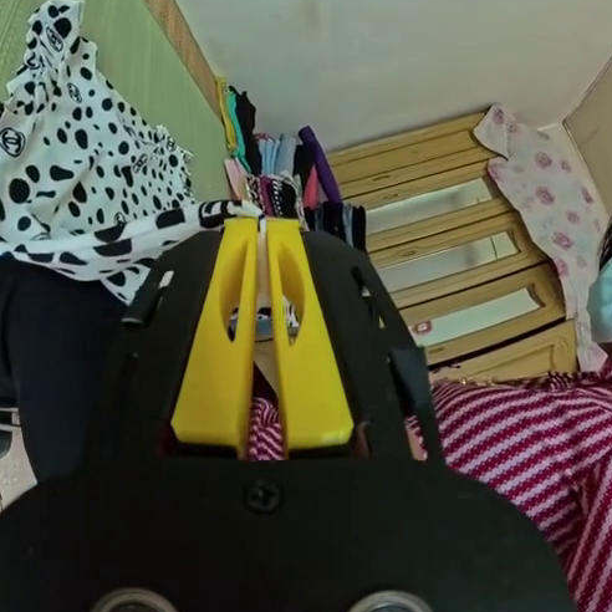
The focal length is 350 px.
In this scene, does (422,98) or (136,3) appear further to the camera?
(422,98)

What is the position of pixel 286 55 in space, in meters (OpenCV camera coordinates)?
(-0.077, -1.349, 1.562)

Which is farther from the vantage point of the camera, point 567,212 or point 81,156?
point 567,212

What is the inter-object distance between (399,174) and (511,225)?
97.0 centimetres

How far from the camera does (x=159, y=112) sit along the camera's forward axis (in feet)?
2.764

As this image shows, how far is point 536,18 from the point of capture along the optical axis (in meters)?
1.472

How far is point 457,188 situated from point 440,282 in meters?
0.762

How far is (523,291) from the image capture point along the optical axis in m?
2.359

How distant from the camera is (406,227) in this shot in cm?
255.9

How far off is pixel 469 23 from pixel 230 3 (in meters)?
1.441

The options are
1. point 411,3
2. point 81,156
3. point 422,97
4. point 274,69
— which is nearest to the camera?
point 81,156

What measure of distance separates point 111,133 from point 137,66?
388mm

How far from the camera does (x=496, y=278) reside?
240.9 cm

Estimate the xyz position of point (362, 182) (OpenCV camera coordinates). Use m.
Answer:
(0.458, -0.949, 2.586)

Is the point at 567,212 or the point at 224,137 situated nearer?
the point at 224,137

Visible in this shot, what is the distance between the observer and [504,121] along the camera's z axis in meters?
2.372

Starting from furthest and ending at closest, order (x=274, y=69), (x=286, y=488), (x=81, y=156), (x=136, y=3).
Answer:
(x=274, y=69) > (x=136, y=3) > (x=81, y=156) > (x=286, y=488)

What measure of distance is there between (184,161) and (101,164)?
0.433 m

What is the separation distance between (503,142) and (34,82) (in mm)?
3020

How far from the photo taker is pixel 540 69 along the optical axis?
79.25 inches

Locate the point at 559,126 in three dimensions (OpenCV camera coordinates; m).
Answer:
(2.919, -1.795, 2.977)

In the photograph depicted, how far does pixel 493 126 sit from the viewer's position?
7.832 ft

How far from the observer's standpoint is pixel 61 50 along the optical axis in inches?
15.25
